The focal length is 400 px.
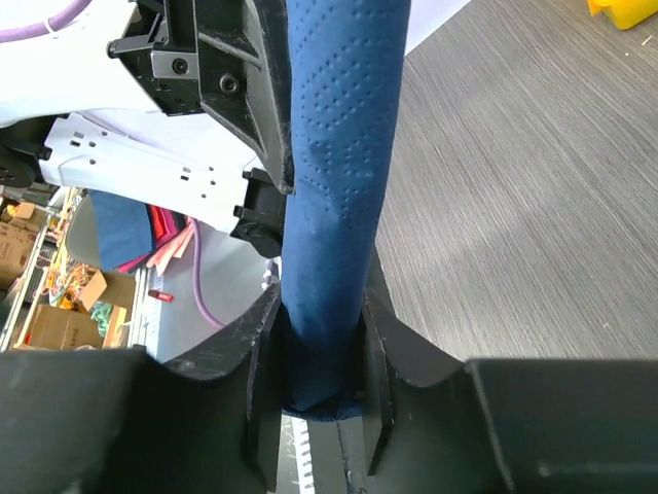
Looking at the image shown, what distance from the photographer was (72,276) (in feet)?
8.62

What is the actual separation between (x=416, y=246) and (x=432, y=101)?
0.685ft

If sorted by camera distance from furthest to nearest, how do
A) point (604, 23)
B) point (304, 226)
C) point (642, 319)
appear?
point (604, 23) → point (642, 319) → point (304, 226)

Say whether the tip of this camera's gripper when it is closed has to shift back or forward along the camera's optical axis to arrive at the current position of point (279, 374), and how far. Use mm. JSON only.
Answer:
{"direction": "back", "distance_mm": 43}

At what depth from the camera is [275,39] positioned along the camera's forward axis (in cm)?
9.5

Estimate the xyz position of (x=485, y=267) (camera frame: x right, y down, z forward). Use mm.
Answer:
(153, 20, 396)

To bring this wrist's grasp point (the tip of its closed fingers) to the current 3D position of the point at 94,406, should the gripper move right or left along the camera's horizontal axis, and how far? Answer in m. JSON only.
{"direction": "left", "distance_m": 0.016}

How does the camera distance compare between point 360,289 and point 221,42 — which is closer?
point 360,289

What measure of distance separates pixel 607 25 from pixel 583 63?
44 millimetres

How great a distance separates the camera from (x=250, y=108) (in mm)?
136

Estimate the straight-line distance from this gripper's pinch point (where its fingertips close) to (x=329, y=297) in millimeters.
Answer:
52

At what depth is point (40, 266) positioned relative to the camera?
3.50 meters

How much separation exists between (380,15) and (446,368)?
61mm

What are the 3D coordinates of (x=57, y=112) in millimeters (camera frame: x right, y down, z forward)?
(-217, -106, 316)

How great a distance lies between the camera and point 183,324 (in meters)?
0.74

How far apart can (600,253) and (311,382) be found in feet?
1.05

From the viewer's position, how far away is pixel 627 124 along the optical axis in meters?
0.36

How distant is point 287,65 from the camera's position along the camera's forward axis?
0.09m

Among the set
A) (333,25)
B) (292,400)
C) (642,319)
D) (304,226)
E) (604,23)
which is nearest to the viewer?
(333,25)

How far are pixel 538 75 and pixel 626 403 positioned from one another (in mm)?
498

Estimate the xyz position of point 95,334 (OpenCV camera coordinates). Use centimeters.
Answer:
(-177.3, 66.5, 300.5)

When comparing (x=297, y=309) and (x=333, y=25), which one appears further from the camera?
(x=297, y=309)

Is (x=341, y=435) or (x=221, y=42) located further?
(x=341, y=435)

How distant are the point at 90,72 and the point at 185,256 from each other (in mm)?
596

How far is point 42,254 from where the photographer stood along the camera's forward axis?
3.54 meters

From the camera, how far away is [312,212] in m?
0.09

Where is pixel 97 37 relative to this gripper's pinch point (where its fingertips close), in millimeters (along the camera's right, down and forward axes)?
(-149, -154, 109)
